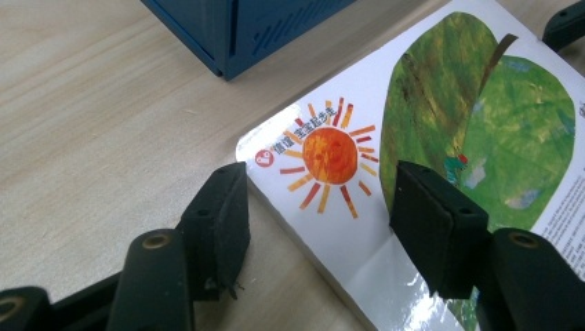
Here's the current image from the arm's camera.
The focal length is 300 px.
Of the pair the book at (331, 186) and point (378, 73), the one farther out is point (378, 73).
The image puts point (94, 123) at a depth of 11.3 cm.
The segment joining the book at (331, 186) and point (94, 123) has a length of 9.4 cm.
Given point (40, 123) and point (533, 116), the farther one from the lens is point (533, 116).
Measured from the camera, point (2, 219) is 9.6 cm away.
